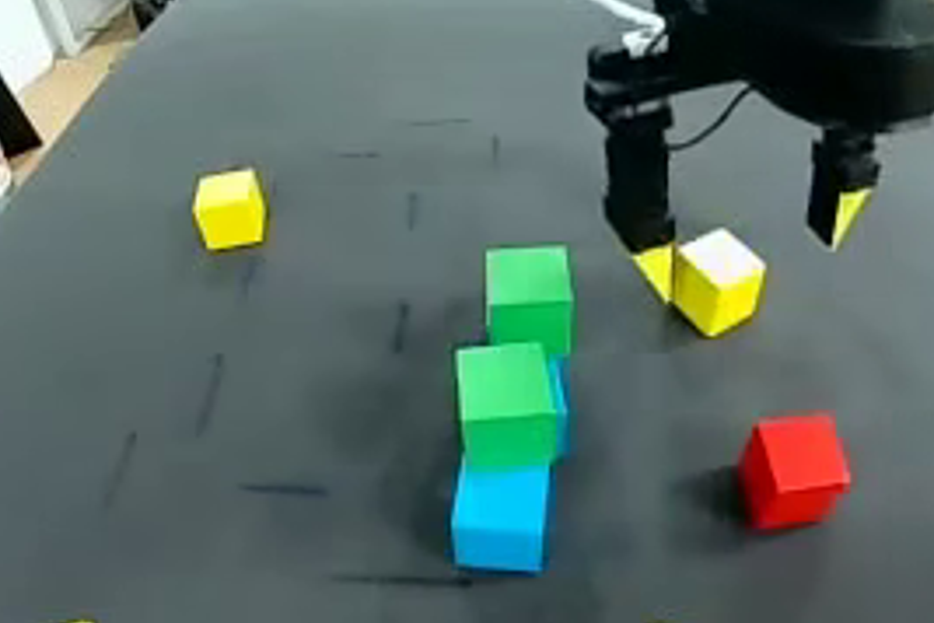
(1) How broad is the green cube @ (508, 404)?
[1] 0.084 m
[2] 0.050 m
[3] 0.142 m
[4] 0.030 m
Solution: 4
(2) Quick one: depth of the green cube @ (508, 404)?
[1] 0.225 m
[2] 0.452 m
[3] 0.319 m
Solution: 1
